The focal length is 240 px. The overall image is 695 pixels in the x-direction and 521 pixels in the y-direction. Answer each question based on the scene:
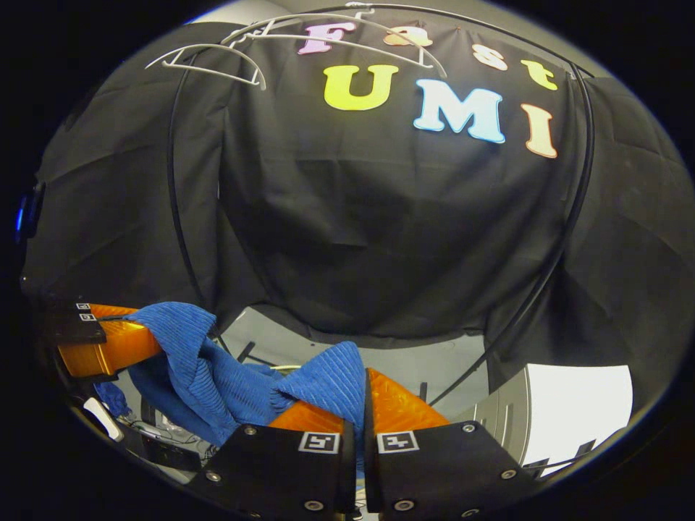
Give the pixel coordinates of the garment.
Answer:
(212, 369)

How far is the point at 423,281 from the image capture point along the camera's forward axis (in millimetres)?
902

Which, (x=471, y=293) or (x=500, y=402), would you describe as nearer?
(x=500, y=402)

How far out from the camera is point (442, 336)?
1.09 metres

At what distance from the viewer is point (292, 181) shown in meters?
0.82

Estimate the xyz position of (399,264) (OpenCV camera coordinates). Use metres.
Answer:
(0.197, 0.017, 0.869)

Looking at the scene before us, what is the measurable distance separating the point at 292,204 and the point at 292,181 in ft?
0.34

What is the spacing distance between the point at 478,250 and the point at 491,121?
592 millimetres

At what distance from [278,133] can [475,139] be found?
742 millimetres

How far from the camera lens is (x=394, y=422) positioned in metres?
0.07

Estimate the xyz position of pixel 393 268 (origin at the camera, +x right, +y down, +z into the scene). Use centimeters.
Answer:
(17.7, 3.3, 87.9)

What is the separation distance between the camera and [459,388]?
829 mm

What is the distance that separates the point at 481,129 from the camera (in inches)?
23.76

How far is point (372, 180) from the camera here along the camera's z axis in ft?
2.46

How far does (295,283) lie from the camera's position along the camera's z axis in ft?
3.19

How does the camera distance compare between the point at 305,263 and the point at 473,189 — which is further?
the point at 305,263

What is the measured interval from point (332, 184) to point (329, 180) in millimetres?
21

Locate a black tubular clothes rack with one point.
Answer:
[172,181]
